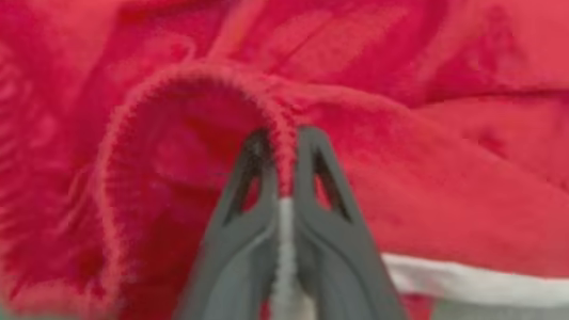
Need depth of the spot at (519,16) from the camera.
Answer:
5.8 in.
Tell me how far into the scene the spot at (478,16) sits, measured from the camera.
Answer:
5.7 in.
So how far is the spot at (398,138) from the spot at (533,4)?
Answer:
2.5 in.
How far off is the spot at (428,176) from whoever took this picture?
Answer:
5.2 in.
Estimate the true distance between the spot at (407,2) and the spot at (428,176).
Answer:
2.0 in.
